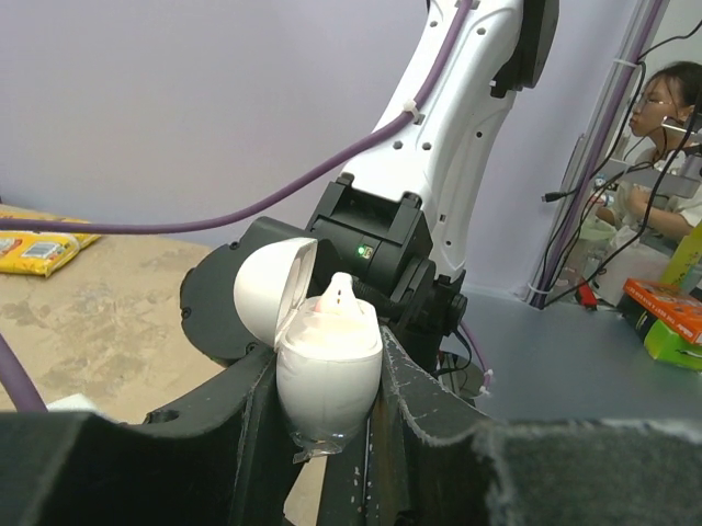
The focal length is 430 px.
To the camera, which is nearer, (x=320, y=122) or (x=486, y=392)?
(x=486, y=392)

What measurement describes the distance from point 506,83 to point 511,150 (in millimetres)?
370

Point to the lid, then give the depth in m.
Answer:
[272, 290], 0.097 m

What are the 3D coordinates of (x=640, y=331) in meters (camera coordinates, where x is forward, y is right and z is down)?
(0.738, 0.492, 0.114)

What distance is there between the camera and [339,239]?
0.844 feet

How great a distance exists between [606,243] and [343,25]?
0.612 meters

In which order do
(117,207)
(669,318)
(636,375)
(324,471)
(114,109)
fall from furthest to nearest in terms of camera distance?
(117,207), (114,109), (669,318), (636,375), (324,471)

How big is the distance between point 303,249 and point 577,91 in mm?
708

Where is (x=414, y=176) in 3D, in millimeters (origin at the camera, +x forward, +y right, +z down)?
(261, 34, -55)

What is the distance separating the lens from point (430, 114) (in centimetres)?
27.3

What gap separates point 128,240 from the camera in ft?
2.385

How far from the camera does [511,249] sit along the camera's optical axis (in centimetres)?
78.0

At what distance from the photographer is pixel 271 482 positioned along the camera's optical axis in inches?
3.29

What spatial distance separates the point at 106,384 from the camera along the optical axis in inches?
16.95

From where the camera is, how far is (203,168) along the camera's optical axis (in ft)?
2.476

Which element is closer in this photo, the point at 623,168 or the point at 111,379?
the point at 111,379

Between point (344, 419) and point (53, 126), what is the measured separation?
894 millimetres

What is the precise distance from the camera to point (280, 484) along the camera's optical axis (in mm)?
94

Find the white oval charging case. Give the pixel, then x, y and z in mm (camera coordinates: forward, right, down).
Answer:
(329, 384), at (90, -6, 25)
